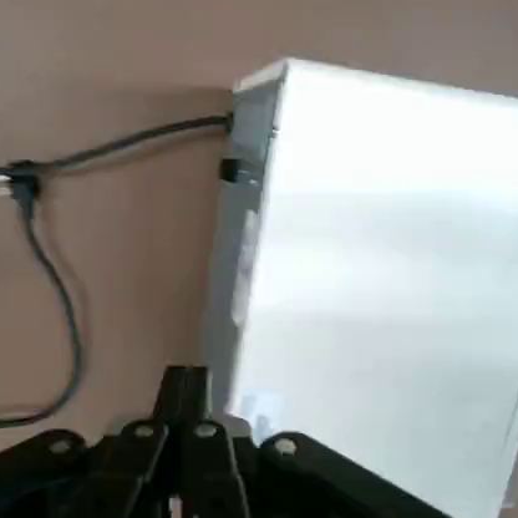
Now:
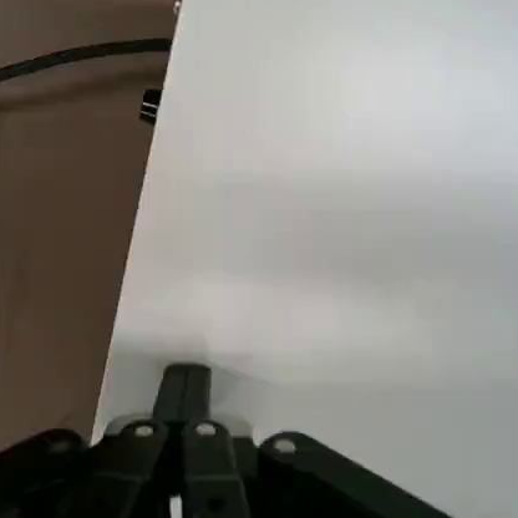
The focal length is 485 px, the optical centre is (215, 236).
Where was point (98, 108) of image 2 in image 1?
[165, 166]
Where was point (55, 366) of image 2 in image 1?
[141, 365]
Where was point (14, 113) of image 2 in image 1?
[102, 175]
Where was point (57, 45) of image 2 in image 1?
[132, 123]
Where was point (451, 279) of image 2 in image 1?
[434, 263]
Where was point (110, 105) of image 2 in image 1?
[173, 162]
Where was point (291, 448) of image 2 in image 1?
on the gripper
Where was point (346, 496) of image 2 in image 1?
on the gripper
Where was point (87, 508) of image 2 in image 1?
on the gripper
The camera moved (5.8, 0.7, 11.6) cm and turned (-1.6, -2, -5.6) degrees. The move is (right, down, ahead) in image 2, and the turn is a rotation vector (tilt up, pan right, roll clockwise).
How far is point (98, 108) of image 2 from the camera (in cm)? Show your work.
Match in image 1: (165, 166)
Lens distortion: small
With the camera's turn undone = (165, 166) rotated by (1.6, 2, 5.6) degrees = (190, 149)
Disparity in x = 190 - 98 = 92 px
Pixels from centre = 190 - 215 = -25 px
Depth = (focal length × move right - pixels from centre × move ahead) / disparity = (485 × 5.8 - (-25) × 11.6) / 92 = (2813 - (-290)) / 92 = 3103 / 92 = 33.7 cm
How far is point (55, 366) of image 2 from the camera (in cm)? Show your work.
Match in image 1: (141, 365)
Lens distortion: small
With the camera's turn undone = (141, 365) rotated by (1.6, 2, 5.6) degrees = (147, 343)
Disparity in x = 147 - 55 = 92 px
Pixels from centre = 147 - 215 = -68 px
Depth = (focal length × move right - pixels from centre × move ahead) / disparity = (485 × 5.8 - (-68) × 11.6) / 92 = (2813 - (-788.8)) / 92 = 3601.8 / 92 = 39.1 cm
